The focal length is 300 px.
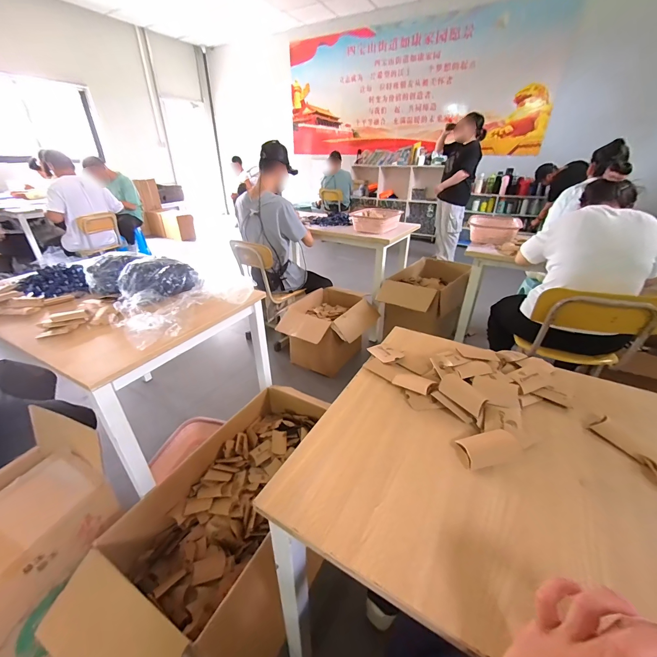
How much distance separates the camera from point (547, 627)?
0.891 feet

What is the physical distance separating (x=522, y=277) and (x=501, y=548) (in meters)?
2.104

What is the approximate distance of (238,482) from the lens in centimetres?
100.1

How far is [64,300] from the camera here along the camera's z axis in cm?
100.1

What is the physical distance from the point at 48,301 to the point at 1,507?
60.1 centimetres

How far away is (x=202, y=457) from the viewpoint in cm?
103.7

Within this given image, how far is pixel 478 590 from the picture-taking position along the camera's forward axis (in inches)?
13.69

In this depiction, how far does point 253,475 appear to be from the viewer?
1036mm

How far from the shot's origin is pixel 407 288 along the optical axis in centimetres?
185.7

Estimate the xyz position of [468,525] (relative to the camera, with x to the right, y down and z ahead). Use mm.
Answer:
(188, 265, 408)

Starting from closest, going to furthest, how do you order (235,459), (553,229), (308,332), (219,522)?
(219,522)
(235,459)
(553,229)
(308,332)

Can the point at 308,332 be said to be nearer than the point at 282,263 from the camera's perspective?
Yes

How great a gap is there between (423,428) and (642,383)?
1.270m

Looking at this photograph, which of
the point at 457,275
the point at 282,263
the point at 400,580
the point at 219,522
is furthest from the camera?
the point at 457,275

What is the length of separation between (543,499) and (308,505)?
0.336 m

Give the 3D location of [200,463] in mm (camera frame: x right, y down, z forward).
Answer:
(-433, 456, 1026)

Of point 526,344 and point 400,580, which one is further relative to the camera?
point 526,344

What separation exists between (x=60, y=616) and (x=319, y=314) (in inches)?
61.21

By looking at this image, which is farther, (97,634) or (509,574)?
(97,634)

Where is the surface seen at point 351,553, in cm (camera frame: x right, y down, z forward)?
(2.9, 27.8, 37.6)

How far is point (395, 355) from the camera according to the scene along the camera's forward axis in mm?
705

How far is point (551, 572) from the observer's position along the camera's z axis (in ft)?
1.197

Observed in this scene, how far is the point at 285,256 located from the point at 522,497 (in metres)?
1.707
